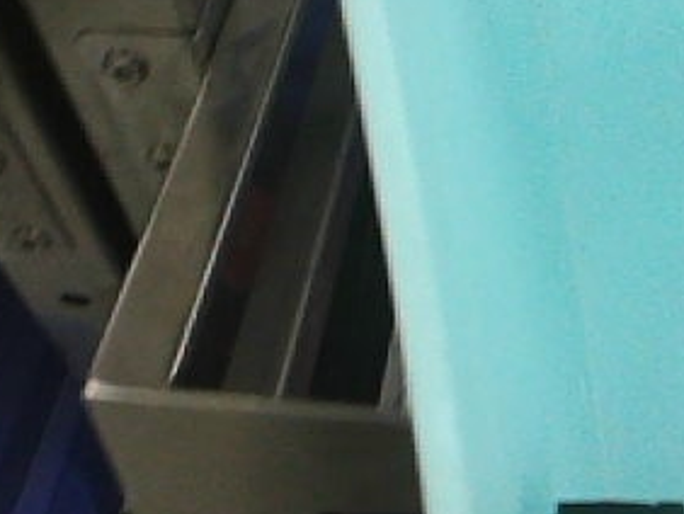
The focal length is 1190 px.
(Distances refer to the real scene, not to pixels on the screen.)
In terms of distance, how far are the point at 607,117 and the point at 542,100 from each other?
0.042 feet

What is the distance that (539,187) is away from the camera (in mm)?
203

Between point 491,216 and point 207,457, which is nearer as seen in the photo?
point 491,216

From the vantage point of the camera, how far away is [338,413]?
0.303 meters

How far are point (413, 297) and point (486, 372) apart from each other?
1.5cm

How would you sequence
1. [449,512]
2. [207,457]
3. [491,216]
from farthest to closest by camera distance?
[207,457] > [491,216] > [449,512]

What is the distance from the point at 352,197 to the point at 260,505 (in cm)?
10.1

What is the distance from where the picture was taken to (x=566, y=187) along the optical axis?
0.717 ft

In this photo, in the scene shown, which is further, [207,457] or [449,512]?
[207,457]

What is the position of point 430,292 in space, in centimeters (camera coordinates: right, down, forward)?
(0.9, 0.3, 11.7)

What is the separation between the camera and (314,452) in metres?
0.308

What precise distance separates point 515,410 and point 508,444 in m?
0.015

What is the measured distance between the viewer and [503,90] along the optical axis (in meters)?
0.192

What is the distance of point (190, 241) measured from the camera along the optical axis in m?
0.330

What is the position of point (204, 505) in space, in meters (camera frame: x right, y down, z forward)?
(-0.037, 0.068, 0.333)

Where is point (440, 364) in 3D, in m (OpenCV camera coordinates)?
(0.009, 0.010, 0.113)

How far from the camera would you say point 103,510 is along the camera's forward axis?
2.679 ft

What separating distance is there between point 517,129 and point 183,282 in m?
0.148

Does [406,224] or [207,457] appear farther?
[207,457]

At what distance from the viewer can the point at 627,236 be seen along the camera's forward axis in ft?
0.702

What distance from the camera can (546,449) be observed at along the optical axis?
0.509 ft

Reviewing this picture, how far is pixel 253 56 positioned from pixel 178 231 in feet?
0.243

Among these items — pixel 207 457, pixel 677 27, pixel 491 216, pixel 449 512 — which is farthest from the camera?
pixel 207 457
